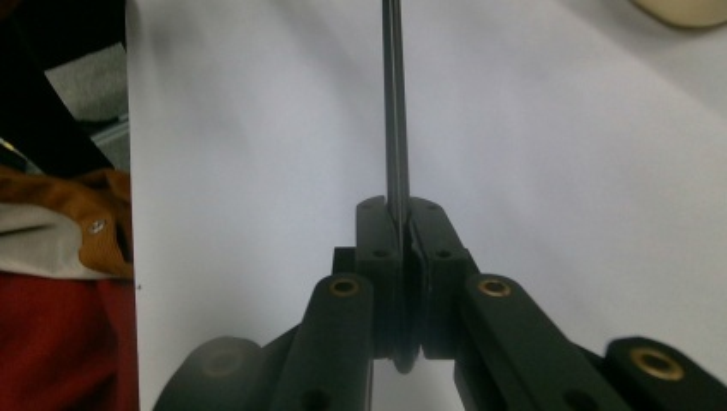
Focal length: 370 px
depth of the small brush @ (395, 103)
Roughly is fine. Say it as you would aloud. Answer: fourteen centimetres
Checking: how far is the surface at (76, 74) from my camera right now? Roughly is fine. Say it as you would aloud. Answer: one hundred forty-eight centimetres
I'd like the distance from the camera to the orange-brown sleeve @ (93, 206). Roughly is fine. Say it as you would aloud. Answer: twenty-eight centimetres
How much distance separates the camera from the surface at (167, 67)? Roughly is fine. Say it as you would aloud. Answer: twenty-six centimetres
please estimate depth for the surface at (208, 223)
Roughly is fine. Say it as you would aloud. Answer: nineteen centimetres
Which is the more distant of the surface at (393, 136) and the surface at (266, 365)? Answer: the surface at (393, 136)
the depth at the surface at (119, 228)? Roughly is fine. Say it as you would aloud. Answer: twenty-six centimetres
